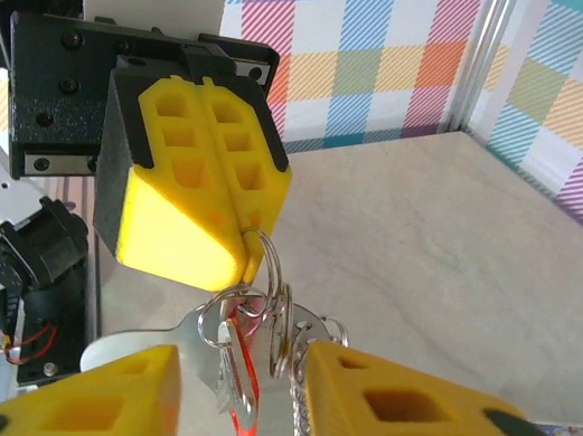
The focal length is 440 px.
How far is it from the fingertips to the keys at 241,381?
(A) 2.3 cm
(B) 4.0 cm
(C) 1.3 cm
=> (A) 2.3 cm
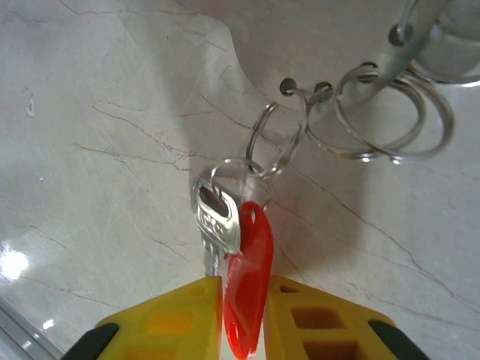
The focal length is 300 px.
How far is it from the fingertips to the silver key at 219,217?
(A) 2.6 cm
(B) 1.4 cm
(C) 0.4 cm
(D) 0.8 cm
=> (A) 2.6 cm
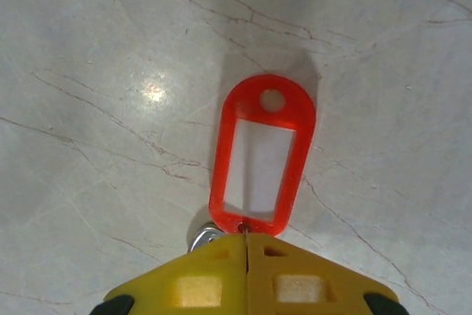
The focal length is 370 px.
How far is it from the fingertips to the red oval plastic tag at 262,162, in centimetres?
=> 2.4 cm
